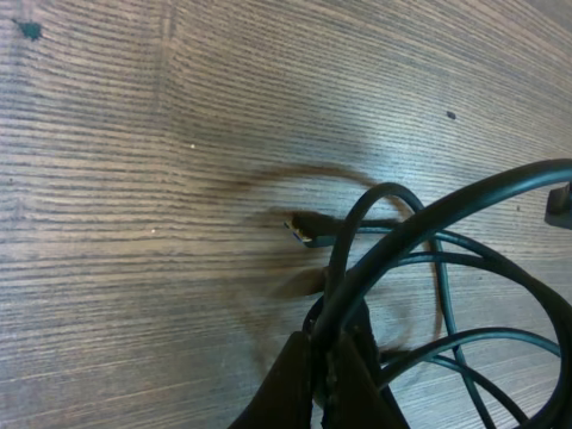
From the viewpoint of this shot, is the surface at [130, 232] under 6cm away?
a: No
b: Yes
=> a
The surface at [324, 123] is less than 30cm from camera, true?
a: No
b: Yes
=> b
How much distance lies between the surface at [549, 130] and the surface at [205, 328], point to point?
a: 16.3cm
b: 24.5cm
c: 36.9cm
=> b
